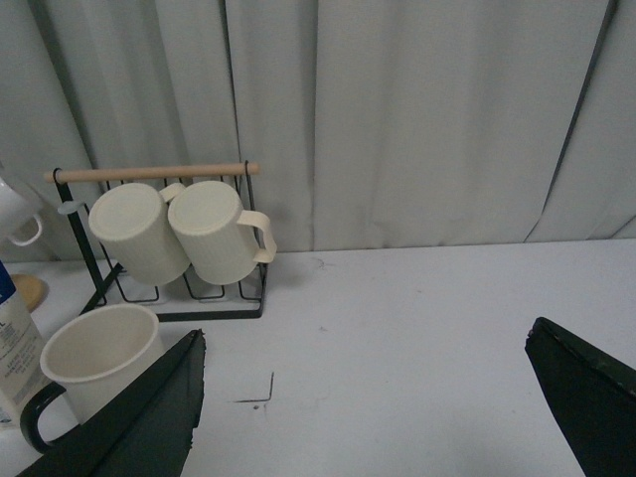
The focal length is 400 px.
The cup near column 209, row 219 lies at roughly 15.5 in from the camera.
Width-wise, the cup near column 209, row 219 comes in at 3.2 in.
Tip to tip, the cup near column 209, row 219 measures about 4.5 in.
